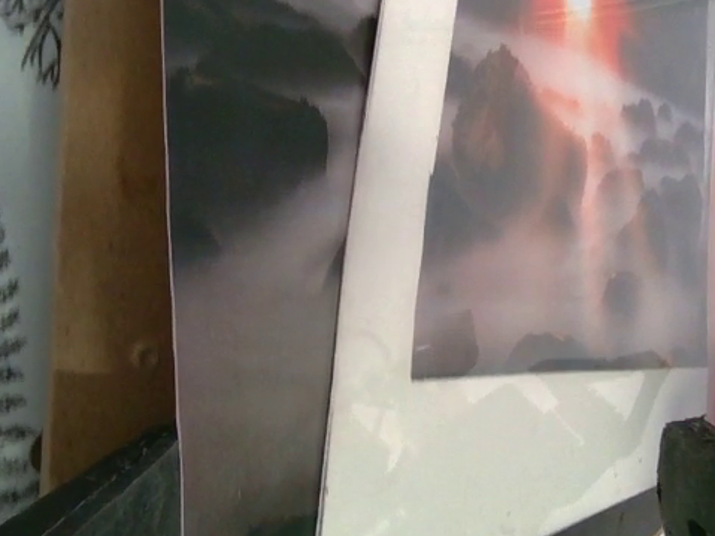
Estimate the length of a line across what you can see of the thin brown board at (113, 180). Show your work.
Actual span ≈ 1.5 cm
Edges: (59, 178), (164, 183)
Span in the image = sqrt((164 - 59)^2 + (183 - 178)^2) = 105 px
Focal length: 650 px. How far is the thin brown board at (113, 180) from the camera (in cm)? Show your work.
Distance from the camera = focal length * actual span / span in the image = 650 * 1.5 / 105 = 9.3 cm
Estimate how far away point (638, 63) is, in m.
0.25
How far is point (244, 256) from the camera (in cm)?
11.0
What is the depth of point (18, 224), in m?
0.09
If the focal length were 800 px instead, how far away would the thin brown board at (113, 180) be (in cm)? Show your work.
Distance from the camera = focal length * actual span / span in the image = 800 * 1.5 / 105 = 11.4 cm
